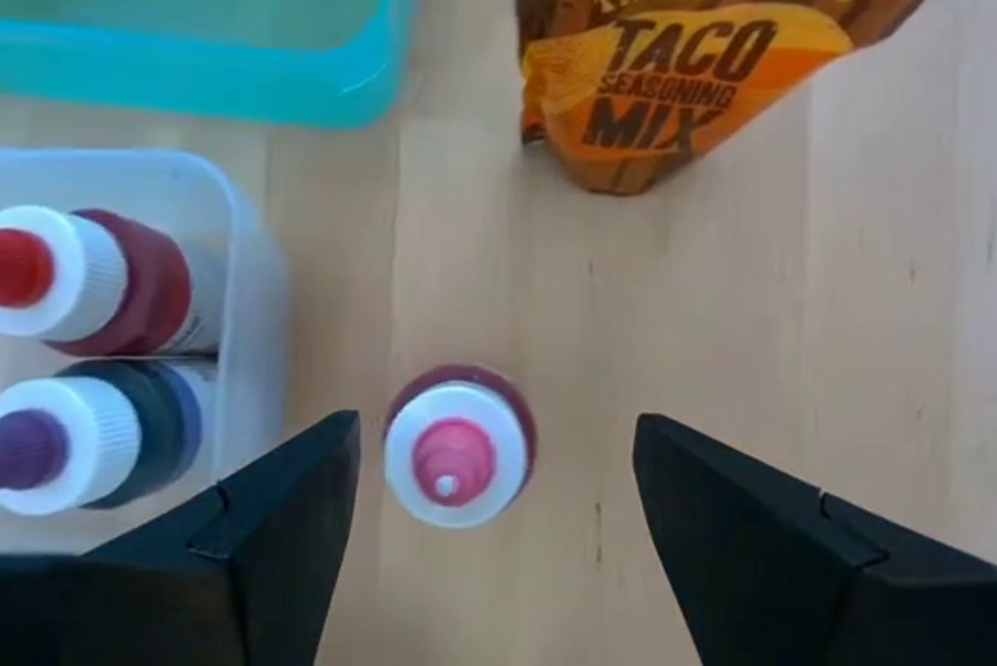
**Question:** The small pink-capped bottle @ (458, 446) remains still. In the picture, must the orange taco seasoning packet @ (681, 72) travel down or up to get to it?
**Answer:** down

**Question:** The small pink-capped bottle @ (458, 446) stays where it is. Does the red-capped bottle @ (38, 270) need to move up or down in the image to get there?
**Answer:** down

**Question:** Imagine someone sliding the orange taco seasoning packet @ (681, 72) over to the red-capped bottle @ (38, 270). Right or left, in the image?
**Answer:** left

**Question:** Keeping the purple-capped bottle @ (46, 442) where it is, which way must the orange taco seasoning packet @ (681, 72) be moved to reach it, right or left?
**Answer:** left

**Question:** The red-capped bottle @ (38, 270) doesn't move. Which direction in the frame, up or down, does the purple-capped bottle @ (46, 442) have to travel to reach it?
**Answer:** up

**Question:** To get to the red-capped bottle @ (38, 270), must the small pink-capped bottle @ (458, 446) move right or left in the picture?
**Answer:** left

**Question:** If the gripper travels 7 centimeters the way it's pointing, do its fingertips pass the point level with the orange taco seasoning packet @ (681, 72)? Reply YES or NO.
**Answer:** YES

